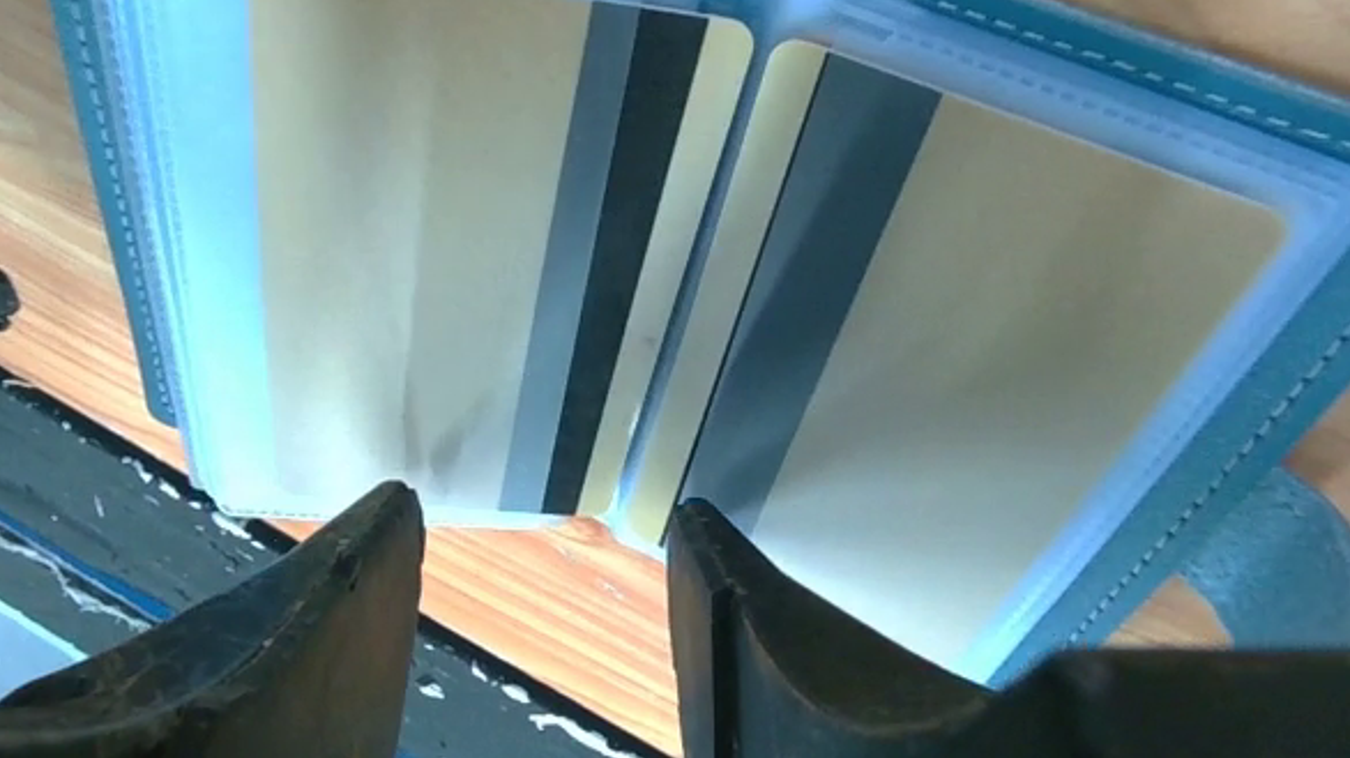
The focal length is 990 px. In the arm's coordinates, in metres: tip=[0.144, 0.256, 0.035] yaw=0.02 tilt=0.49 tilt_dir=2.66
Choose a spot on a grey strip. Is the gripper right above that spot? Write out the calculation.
Grey strip: at (613, 19)
Going straight down, the gripper lands at: (566, 471)
Offset right in the image ≈ 0.007 m
Offset up in the image ≈ 0.071 m
Image right, in the arm's axes = (cos(yaw), sin(yaw)) = (cos(0.02), sin(0.02)) = (1.000, 0.020)
Image up, in the arm's axes = (-sin(yaw), cos(yaw)) = (-0.020, 1.000)
Move = offset right × image right + offset up × image up = 0.007 × (1.000, 0.020) + 0.071 × (-0.020, 1.000) = (0.006, 0.071) m
New position = tip + move = (0.144, 0.256) + (0.006, 0.071) = (0.150, 0.327) m
Length of the move = √(0.006² + 0.071²) = 0.071 m
Lined up (within 0.02 m)? 0.071 ≥ 0.02, so no
